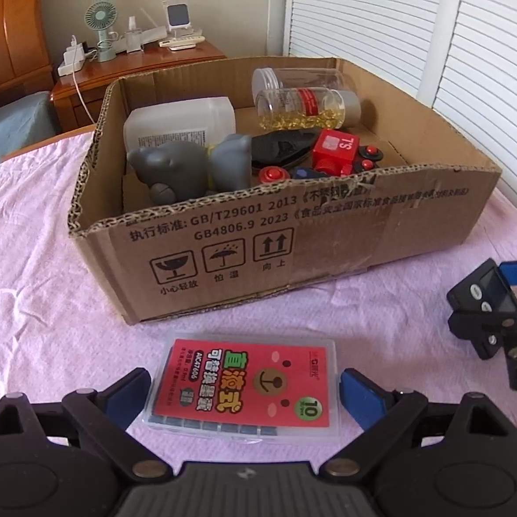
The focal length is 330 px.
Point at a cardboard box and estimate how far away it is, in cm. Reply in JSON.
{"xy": [219, 250], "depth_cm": 14.8}
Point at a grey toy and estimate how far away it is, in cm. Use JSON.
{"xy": [180, 171], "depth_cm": 17.3}
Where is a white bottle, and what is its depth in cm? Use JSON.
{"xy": [204, 121], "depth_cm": 20.8}
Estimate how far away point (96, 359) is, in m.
0.169
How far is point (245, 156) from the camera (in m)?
0.177
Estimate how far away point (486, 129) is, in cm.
39.5
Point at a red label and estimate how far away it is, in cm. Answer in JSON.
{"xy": [211, 381], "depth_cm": 14.3}
